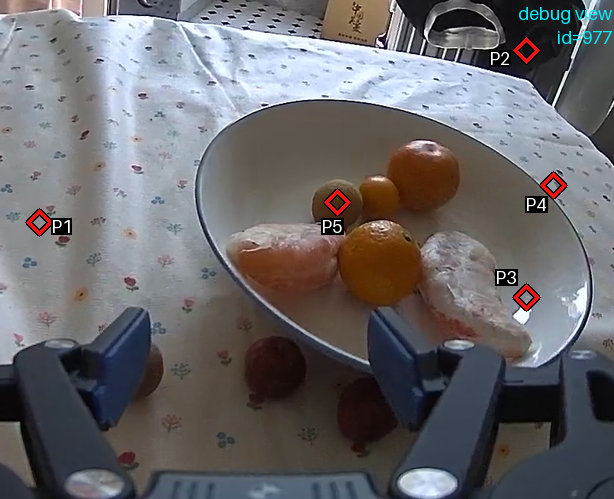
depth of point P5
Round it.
Close to 29 cm.
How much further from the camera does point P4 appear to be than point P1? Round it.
Close to 14 cm.
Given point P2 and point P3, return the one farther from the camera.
Point P2, by depth.
